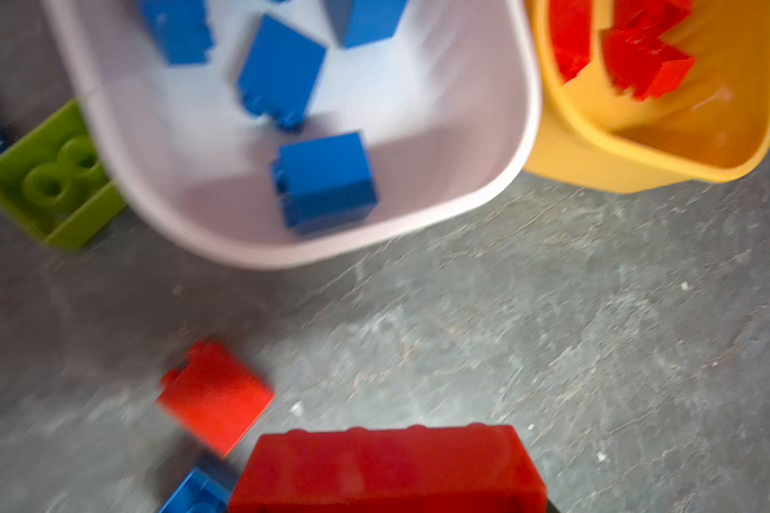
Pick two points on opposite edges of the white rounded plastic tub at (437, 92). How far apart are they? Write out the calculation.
Real size ≈ 15.6 cm
Edges: (93, 134), (535, 134)
Size in pixels = 535 - 93 = 442 px
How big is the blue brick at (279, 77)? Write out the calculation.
Real size ≈ 4.0 cm
Edges: (266, 113), (297, 32)
Size in pixels = sqrt((297 - 266)^2 + (113 - 32)^2) = 87 px
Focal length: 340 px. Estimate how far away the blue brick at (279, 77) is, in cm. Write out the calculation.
Depth = focal length * real size / size in pixels = 340 * 4.0 / 87 = 15.6 cm
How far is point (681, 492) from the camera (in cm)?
25.3
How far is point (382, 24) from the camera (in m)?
0.175
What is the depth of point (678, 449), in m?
0.253
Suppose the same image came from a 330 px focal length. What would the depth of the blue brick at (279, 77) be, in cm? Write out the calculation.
Depth = focal length * real size / size in pixels = 330 * 4.0 / 87 = 15.2 cm
